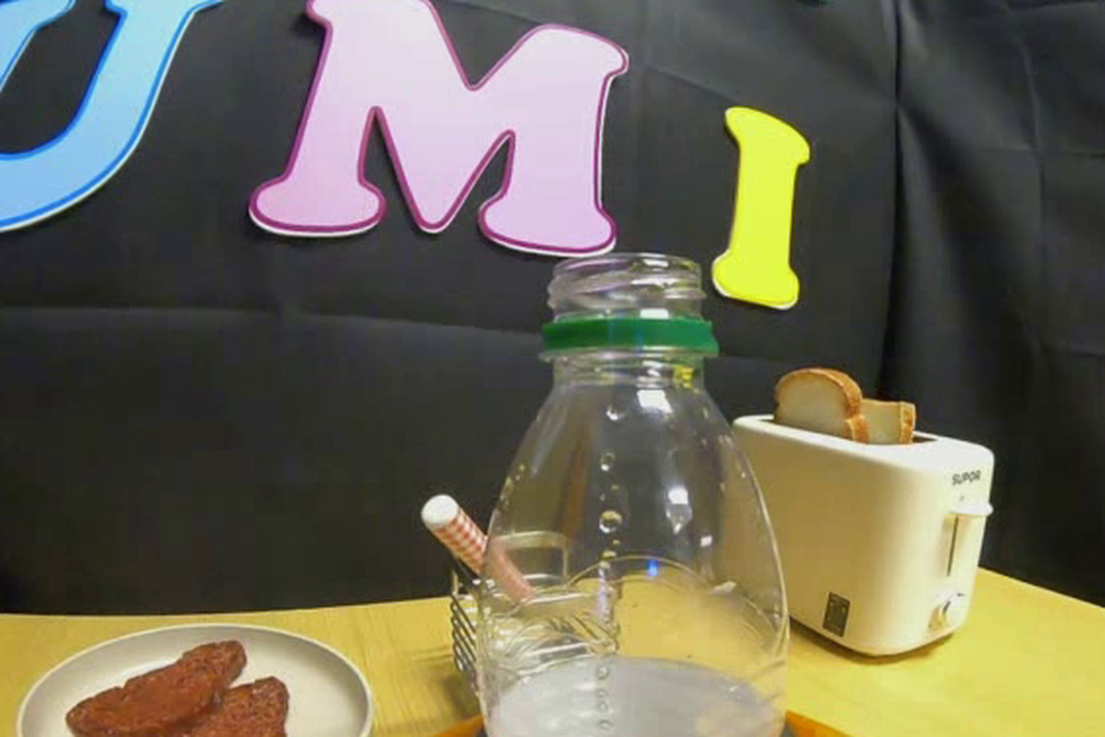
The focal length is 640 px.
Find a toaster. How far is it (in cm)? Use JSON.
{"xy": [878, 506], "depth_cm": 39.1}
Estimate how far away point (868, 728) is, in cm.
31.9
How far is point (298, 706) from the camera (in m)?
0.295
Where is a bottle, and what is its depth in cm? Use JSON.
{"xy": [635, 598], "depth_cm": 10.1}
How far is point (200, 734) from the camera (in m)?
0.236
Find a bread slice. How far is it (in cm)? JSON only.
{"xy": [817, 393], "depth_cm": 46.2}
